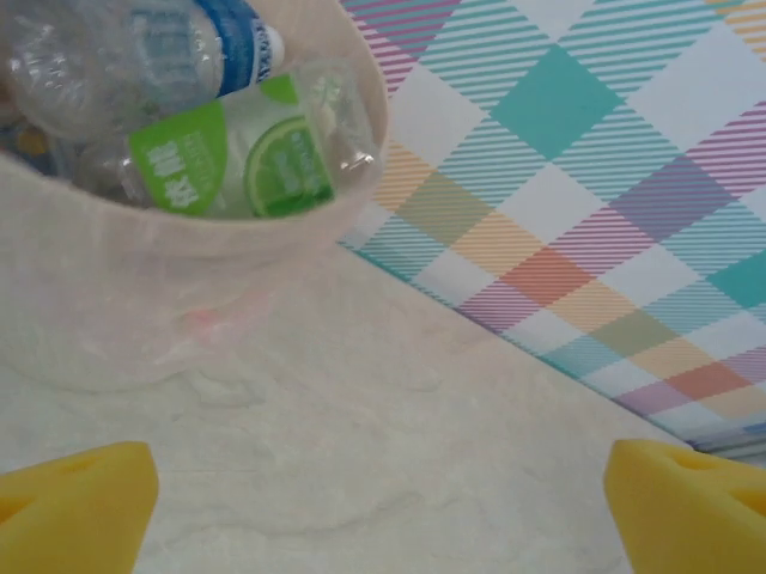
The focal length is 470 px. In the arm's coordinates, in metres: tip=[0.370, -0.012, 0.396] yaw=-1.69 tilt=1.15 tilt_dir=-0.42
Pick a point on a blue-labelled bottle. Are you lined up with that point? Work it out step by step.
Blue-labelled bottle: pixel (181, 49)
Where the gripper would land if it went straight down: (113, 573)
Offset right in the picture ≈ -0.067 m (measured parallel to the ground, though from here the point appears right of the landing spot)
Offset up in the picture ≈ 0.197 m
Picture right, in the arm's axes = (cos(yaw), sin(yaw)) = (cos(-1.69), sin(-1.69)) = (-0.119, -0.993)
Picture up, in the arm's axes = (-sin(yaw), cos(yaw)) = (0.993, -0.119)
Move = offset right * picture right + offset up * picture up = -0.067 * (-0.119, -0.993) + 0.197 * (0.993, -0.119) = (0.204, 0.043) m
New position = tip + move = (0.370, -0.012) + (0.204, 0.043) = (0.574, 0.031) m
Length of the move = sqrt(0.204^2 + 0.043^2) = 0.208 m
Lined up (within 0.02 m)? 0.208 >= 0.02, so no
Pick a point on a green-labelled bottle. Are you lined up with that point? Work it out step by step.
Green-labelled bottle: pixel (241, 157)
Where the gripper would land if it went straight down: (113, 573)
Offset right in the picture ≈ -0.030 m (measured parallel to the ground, though from here the point appears right of the landing spot)
Offset up in the picture ≈ 0.130 m
Picture right, in the arm's axes = (cos(yaw), sin(yaw)) = (cos(-1.69), sin(-1.69)) = (-0.119, -0.993)
Picture up, in the arm's axes = (-sin(yaw), cos(yaw)) = (0.993, -0.119)
Move = offset right * picture right + offset up * picture up = -0.030 * (-0.119, -0.993) + 0.130 * (0.993, -0.119) = (0.133, 0.014) m
New position = tip + move = (0.370, -0.012) + (0.133, 0.014) = (0.503, 0.002) m
Length of the move = sqrt(0.133^2 + 0.014^2) = 0.134 m
Lined up (within 0.02 m)? 0.134 >= 0.02, so no
